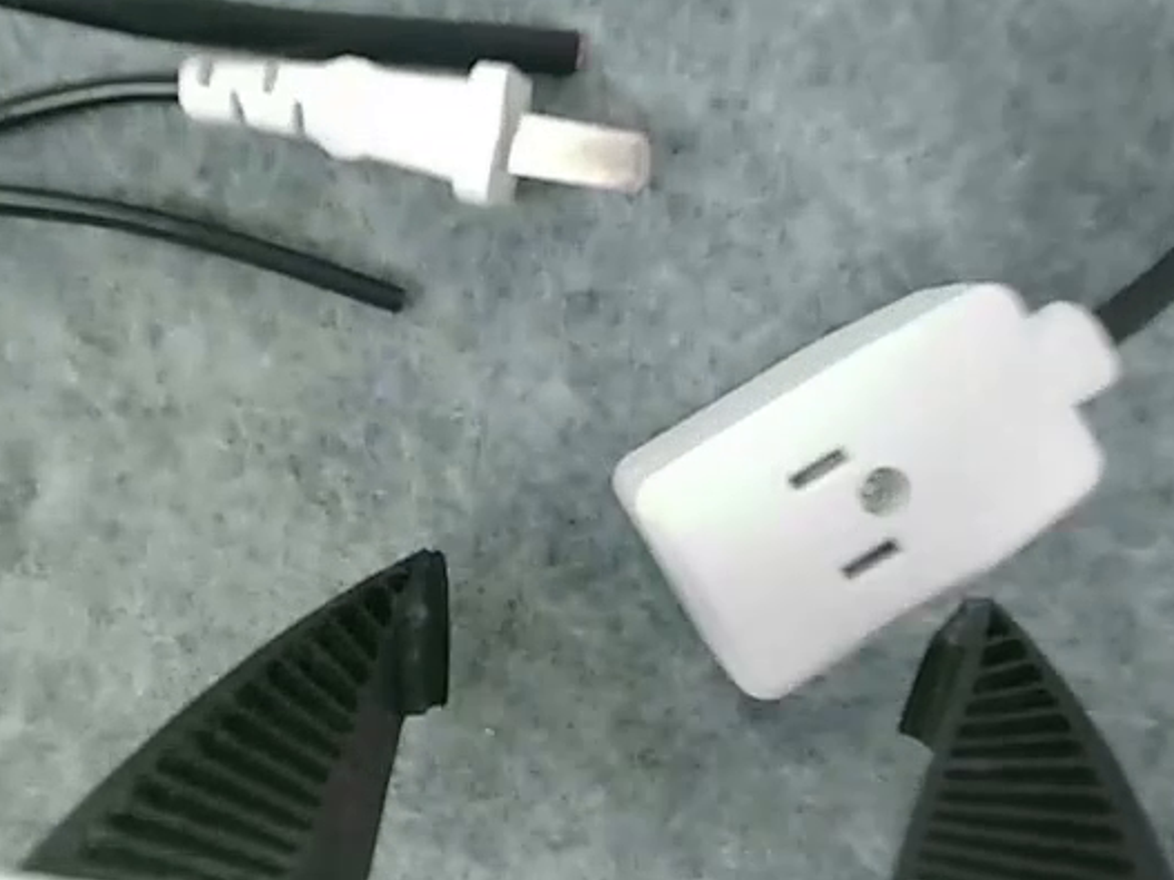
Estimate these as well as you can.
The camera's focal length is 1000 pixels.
the white outlet socket block grip opening: 3.1 centimetres
the white outlet socket block longest visible dimension: 5.7 centimetres
the white outlet socket block depth value: 11.0 centimetres
the white two-prong plug depth estimate: 10.6 centimetres
